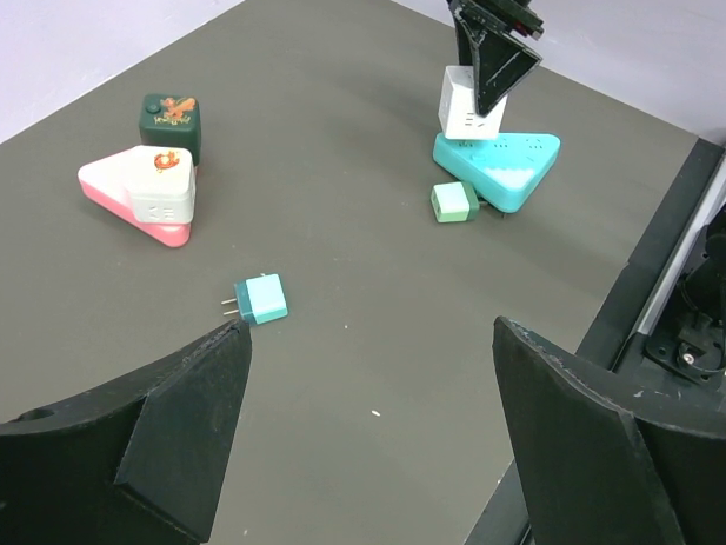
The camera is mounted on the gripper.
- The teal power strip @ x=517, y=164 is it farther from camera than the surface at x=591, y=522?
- yes
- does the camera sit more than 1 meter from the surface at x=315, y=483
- no
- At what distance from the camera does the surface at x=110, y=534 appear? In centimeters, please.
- 7.6 centimeters
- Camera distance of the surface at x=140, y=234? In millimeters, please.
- 515 millimeters
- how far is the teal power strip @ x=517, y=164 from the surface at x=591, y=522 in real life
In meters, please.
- 0.488 meters
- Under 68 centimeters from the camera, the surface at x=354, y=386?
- yes
